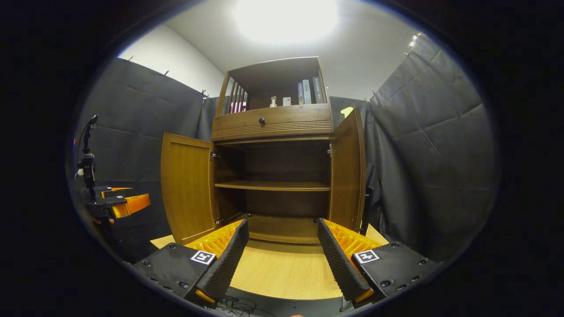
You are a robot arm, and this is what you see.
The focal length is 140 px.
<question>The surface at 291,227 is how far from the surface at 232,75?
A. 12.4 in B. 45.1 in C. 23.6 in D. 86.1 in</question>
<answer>B</answer>
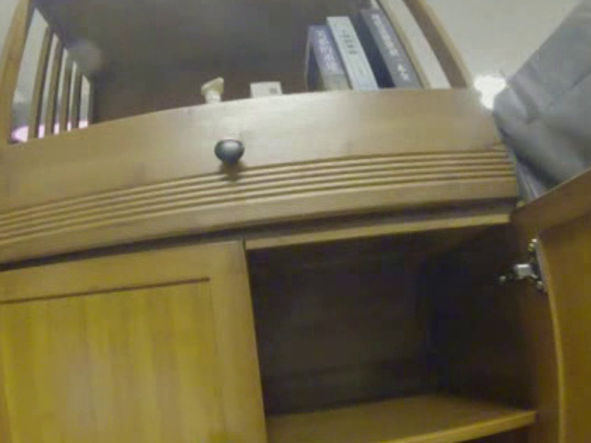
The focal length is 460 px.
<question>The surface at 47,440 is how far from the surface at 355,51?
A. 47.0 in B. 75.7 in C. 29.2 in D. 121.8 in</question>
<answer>C</answer>
